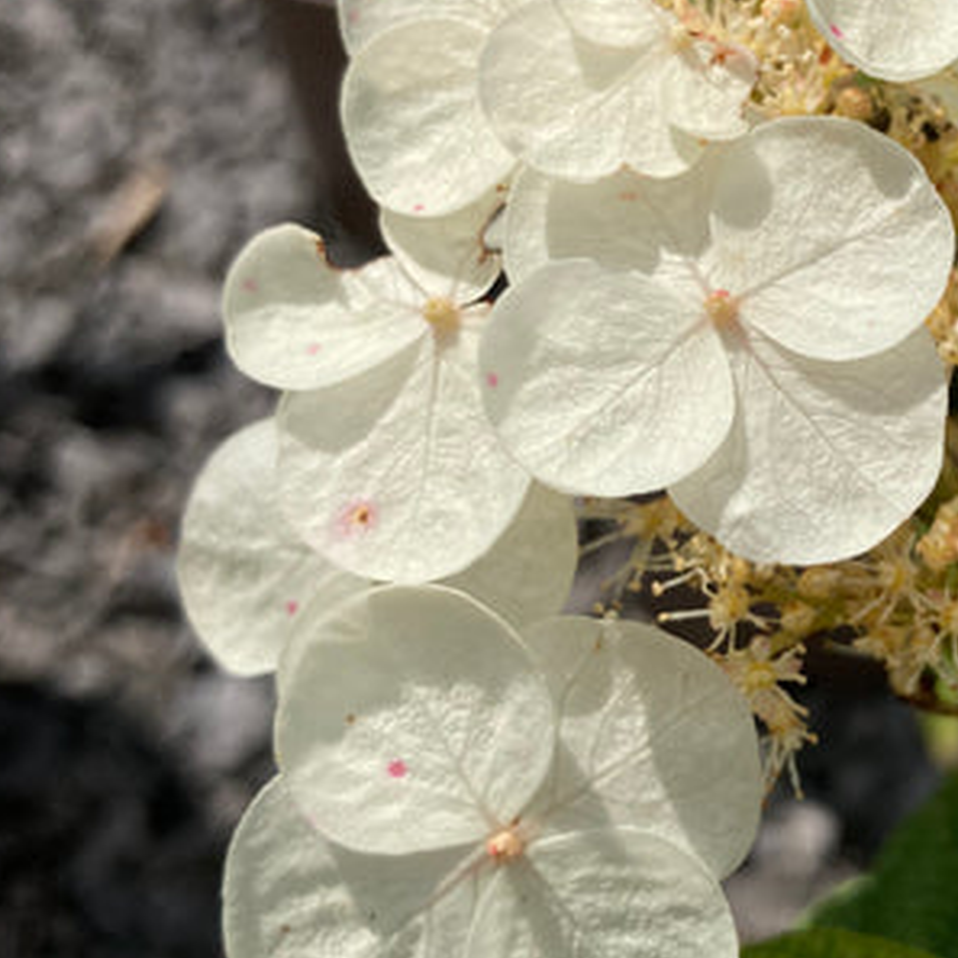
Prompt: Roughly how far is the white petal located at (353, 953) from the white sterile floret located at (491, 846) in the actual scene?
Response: Just about 1.4 cm.

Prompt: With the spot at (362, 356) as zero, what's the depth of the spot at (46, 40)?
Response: It's 33.9 cm farther away.

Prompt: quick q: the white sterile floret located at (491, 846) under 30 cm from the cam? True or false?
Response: True.

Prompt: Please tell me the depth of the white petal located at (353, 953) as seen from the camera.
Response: Somewhere near 21.1 cm.

